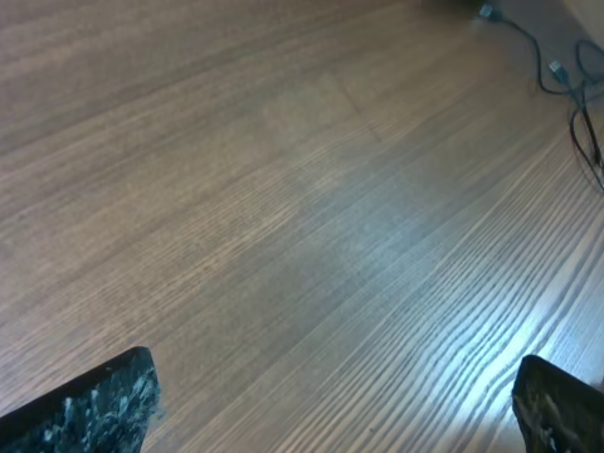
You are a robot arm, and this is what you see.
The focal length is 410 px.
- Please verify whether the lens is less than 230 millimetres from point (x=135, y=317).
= no
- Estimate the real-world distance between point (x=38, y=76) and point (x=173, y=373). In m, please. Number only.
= 0.245
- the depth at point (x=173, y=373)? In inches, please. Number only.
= 11.4
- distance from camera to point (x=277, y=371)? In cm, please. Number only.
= 31.0
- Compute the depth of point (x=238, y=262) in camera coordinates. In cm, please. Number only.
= 32.8
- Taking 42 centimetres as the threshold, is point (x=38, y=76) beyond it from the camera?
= no
